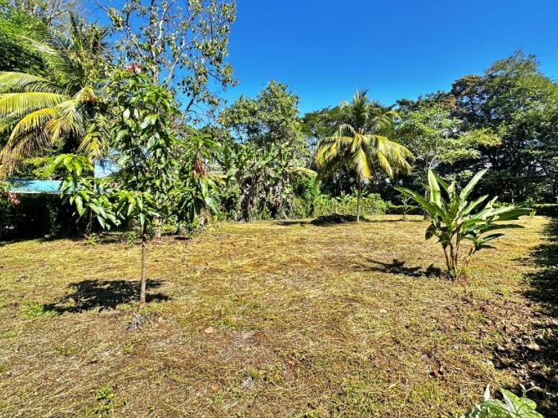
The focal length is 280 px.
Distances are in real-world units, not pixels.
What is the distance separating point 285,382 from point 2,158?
10.6 metres

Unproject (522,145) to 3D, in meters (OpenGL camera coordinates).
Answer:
(17.45, 4.58, -19.51)

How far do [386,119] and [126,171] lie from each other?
1097cm

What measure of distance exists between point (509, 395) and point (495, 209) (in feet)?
11.7

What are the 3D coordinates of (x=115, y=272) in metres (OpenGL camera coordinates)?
(-2.68, -1.04, -4.80)

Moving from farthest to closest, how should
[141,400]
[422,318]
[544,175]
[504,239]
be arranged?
[544,175], [504,239], [422,318], [141,400]

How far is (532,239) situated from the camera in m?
6.80

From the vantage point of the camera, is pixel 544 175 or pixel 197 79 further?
pixel 544 175

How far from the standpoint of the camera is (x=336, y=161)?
37.7ft

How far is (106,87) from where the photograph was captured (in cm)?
274

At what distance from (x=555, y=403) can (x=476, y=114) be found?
2710cm

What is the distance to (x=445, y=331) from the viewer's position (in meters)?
2.53

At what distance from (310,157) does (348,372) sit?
18656 mm

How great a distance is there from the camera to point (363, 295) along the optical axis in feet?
11.4

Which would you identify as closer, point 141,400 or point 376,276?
point 141,400

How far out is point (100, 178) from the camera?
2.64 m

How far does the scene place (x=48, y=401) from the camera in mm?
1889

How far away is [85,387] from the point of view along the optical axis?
202 cm

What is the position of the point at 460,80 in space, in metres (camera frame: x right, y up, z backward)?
(15.38, 10.85, -23.28)

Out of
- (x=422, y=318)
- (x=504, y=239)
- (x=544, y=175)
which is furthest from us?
(x=544, y=175)

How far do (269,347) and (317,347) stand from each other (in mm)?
408

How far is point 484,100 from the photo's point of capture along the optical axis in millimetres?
22265

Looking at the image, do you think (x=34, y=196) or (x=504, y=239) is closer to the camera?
(x=504, y=239)
